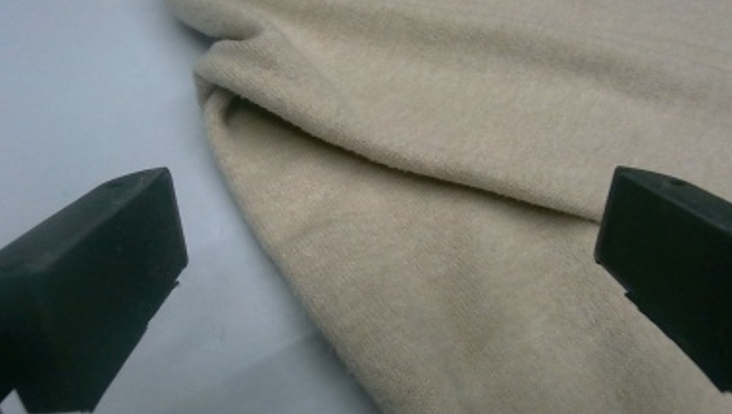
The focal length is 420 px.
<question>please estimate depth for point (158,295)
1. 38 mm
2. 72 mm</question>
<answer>2</answer>
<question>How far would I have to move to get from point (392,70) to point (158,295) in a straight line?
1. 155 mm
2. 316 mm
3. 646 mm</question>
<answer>1</answer>
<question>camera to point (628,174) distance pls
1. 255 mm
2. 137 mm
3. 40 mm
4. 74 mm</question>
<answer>4</answer>
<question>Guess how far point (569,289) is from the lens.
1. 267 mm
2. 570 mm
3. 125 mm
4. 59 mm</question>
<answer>3</answer>
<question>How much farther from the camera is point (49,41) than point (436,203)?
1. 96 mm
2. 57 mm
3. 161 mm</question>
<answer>2</answer>
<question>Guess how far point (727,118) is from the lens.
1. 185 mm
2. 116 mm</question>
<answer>1</answer>
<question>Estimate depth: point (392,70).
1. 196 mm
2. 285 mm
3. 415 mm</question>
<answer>1</answer>
